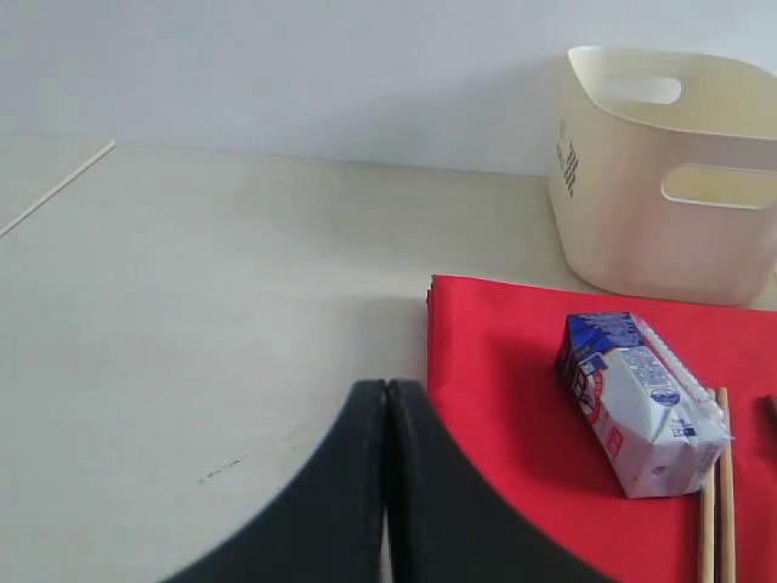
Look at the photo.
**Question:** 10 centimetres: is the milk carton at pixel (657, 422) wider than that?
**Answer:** no

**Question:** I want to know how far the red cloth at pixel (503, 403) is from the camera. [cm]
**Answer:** 36.6 centimetres, roughly.

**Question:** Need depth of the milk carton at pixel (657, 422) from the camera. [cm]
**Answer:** Estimated at 30.4 centimetres.

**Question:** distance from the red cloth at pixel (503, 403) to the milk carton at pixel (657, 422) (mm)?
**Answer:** roughly 90 millimetres

